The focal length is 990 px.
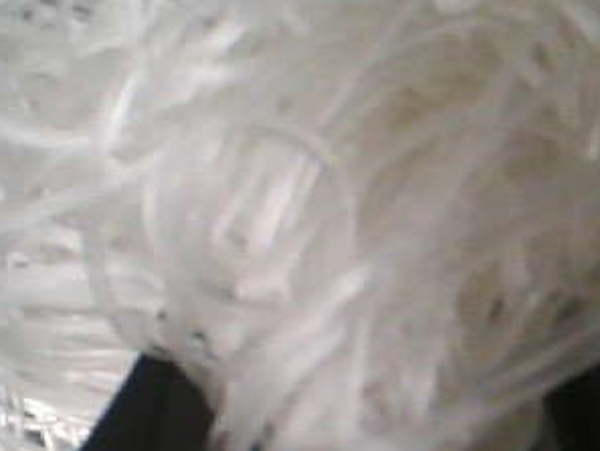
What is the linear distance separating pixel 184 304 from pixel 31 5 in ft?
0.24

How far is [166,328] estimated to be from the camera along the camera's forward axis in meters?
0.11

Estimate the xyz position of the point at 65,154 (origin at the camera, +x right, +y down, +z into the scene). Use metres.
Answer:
(-0.028, -0.009, 0.122)

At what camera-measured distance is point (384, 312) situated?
95 mm

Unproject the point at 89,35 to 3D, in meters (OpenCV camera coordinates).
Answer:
(-0.027, -0.024, 0.127)

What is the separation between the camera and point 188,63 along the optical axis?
0.369ft

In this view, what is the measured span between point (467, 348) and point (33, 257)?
0.197 ft

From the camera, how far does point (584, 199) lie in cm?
10.1

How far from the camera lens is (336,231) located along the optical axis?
9.8 centimetres

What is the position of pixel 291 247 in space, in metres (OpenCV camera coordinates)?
(-0.001, 0.002, 0.100)

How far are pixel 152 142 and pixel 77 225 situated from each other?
0.048ft

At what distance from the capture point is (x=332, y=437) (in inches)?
3.64

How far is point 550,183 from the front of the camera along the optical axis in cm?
10.1

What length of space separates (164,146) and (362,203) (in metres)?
0.03

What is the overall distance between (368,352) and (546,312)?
0.73 inches

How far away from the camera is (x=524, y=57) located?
106 millimetres

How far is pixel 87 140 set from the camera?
119 mm

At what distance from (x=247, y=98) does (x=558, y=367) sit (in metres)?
0.04
